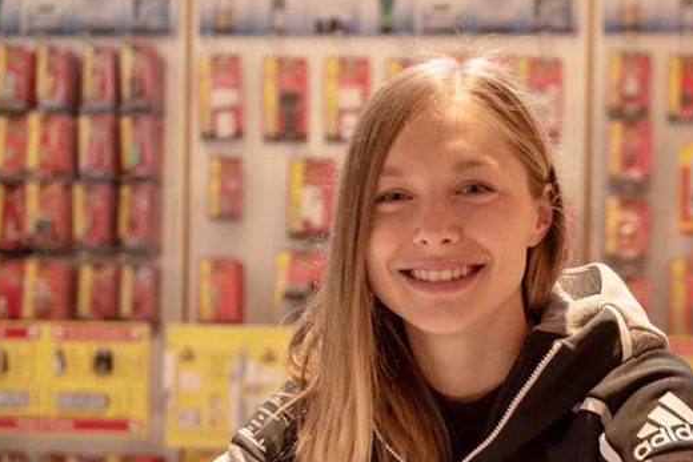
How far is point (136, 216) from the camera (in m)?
4.586
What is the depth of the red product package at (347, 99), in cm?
456.2
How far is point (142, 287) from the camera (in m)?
4.613
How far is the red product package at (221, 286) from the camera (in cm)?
455.1
